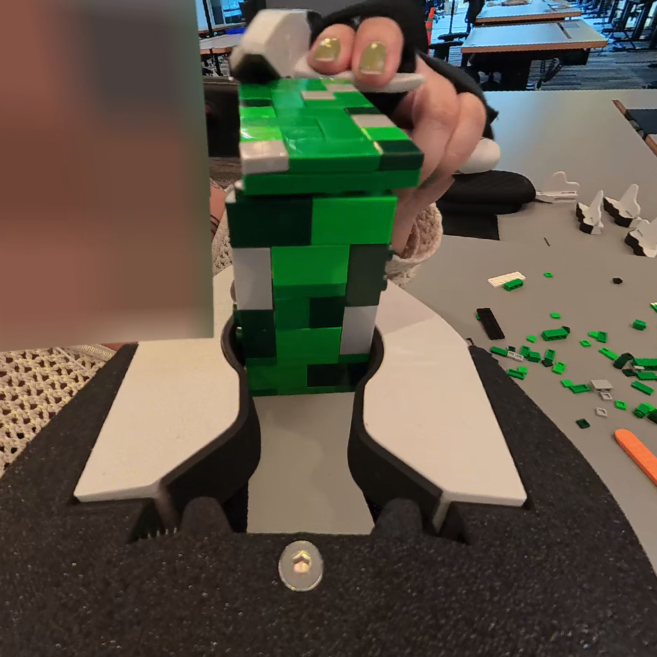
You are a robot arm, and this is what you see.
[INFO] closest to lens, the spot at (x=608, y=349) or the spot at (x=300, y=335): spot at (x=300, y=335)
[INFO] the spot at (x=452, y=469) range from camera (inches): 2.7
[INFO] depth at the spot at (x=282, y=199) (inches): 2.6
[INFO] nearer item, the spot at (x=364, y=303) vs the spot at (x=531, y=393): spot at (x=364, y=303)
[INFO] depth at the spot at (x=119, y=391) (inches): 3.1
